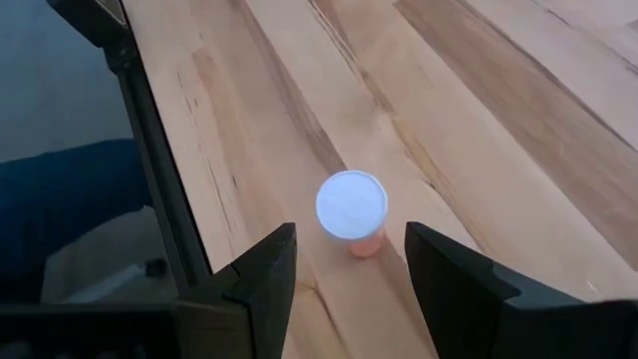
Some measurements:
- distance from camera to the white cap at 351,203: 0.12 meters
